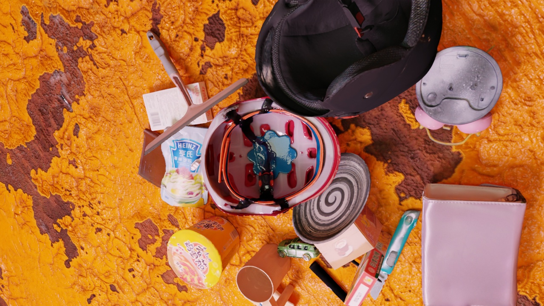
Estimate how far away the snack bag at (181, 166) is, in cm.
86.1
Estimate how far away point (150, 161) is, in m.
0.893
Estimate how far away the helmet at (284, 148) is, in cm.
72.2
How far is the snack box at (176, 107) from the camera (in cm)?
84.8
